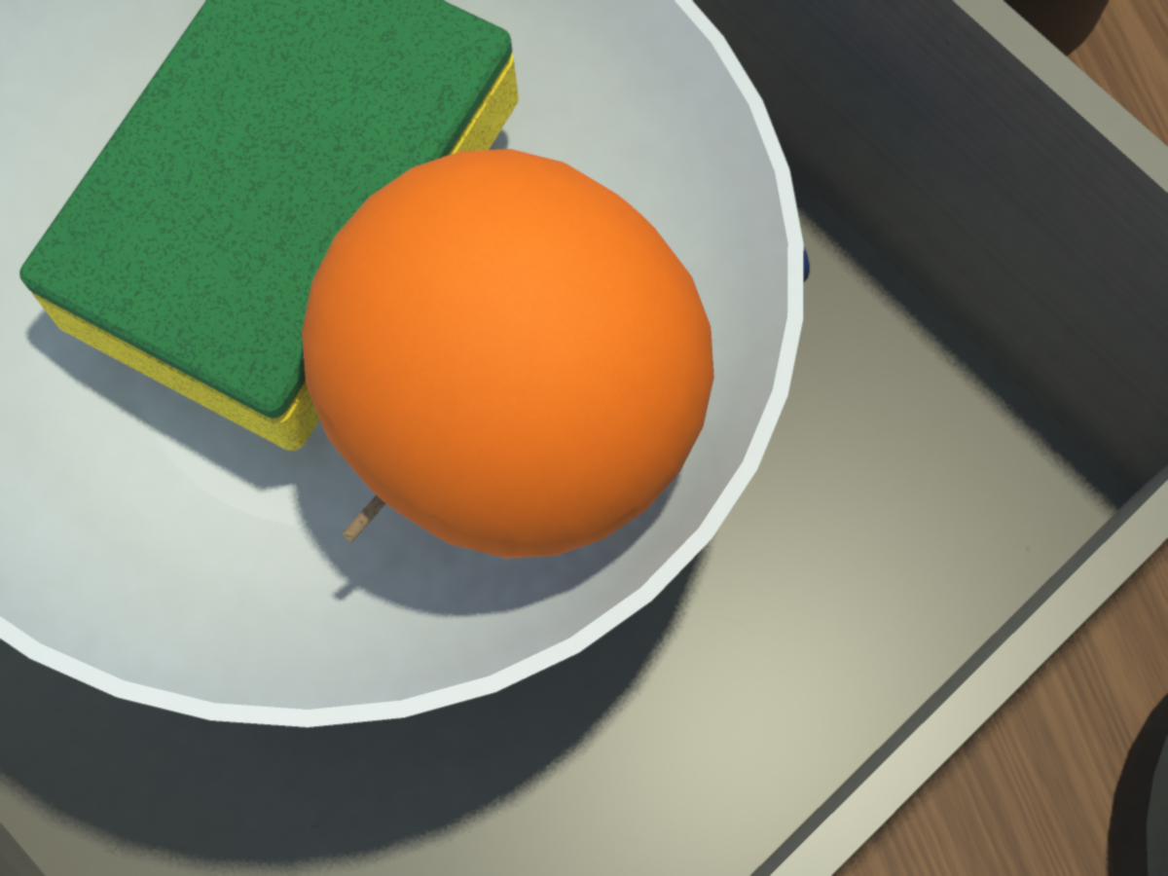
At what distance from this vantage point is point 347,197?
0.363 metres

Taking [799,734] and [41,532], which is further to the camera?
[799,734]

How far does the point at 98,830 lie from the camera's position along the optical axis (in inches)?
16.78

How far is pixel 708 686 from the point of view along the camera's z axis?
1.429 ft

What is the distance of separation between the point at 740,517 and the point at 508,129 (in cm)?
10.8

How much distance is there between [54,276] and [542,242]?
0.351ft

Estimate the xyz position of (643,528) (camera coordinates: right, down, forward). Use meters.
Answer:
(0.012, 0.017, 0.362)

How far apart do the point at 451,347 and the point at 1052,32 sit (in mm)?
227

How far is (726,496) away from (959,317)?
0.136 metres

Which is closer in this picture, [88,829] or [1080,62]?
[88,829]

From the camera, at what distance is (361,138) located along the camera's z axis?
36.7cm

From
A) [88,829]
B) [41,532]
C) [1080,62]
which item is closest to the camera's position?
[41,532]

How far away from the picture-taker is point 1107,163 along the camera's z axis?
353 millimetres

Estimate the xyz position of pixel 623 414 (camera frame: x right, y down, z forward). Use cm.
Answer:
(0.7, -0.4, 31.3)

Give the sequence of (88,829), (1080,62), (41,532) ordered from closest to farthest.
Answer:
1. (41,532)
2. (88,829)
3. (1080,62)

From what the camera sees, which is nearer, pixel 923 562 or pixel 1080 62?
pixel 923 562

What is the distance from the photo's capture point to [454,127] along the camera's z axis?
36.8cm

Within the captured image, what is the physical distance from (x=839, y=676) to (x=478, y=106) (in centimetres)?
15.9

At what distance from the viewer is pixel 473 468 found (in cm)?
31.2

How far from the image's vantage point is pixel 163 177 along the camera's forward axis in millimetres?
365

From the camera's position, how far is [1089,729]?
0.436m

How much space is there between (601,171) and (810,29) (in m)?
0.056

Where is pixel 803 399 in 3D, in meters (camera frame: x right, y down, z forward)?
(0.053, -0.009, 0.456)
